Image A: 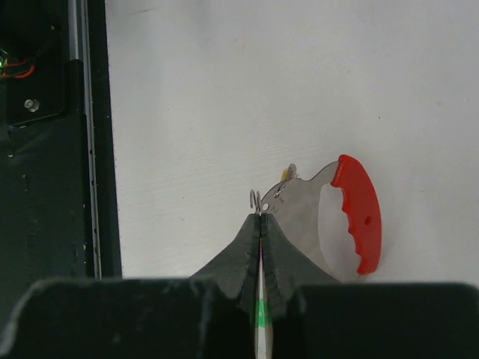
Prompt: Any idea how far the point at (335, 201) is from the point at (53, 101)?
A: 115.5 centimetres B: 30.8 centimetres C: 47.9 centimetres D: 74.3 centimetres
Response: B: 30.8 centimetres

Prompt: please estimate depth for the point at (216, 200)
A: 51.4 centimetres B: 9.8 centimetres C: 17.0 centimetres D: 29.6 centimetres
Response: D: 29.6 centimetres

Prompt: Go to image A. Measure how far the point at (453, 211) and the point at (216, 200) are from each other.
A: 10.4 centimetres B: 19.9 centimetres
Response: B: 19.9 centimetres

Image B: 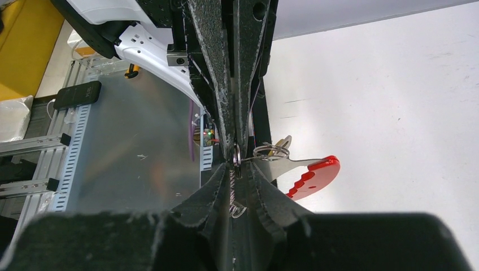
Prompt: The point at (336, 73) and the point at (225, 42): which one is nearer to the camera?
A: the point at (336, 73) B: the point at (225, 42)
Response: B: the point at (225, 42)

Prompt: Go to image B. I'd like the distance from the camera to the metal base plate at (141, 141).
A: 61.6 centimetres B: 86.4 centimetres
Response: A: 61.6 centimetres

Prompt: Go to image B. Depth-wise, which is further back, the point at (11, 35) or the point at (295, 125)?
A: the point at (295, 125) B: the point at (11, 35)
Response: B: the point at (11, 35)

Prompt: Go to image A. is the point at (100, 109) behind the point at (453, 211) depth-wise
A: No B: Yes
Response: B: Yes

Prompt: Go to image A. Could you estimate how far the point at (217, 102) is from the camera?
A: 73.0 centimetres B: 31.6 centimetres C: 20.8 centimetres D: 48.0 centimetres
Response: B: 31.6 centimetres

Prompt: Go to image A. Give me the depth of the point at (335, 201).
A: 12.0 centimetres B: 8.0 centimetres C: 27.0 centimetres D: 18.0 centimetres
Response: C: 27.0 centimetres

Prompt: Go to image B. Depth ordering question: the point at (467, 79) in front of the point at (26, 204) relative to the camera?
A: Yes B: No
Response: A: Yes

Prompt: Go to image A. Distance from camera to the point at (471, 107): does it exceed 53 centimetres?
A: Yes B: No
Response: B: No

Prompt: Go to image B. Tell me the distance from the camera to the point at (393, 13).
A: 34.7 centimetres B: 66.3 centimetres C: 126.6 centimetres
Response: B: 66.3 centimetres

